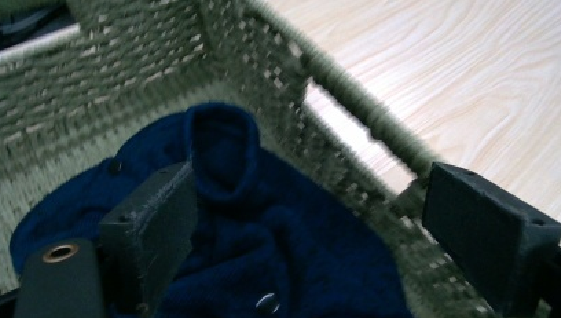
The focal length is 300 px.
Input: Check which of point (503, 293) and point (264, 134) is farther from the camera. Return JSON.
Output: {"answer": "point (264, 134)"}
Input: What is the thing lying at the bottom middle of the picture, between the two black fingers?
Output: It is a dark blue piece of cloth that looks like a garment.
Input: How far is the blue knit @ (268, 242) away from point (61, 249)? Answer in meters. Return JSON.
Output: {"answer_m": 0.115}
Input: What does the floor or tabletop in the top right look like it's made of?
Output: It looks like pale wood or a wood-grain surface.
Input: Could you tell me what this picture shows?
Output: A dark blue piece of fabric lies in a greenish woven basket on a pale wood-grain surface, with the dark gripper fingers visible at the left and right.
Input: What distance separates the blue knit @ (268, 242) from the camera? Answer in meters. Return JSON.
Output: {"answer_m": 0.168}
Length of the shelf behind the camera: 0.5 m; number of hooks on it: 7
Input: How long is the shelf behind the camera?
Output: 0.5 m
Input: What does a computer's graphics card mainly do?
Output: It mainly produces the images that are shown on the screen.
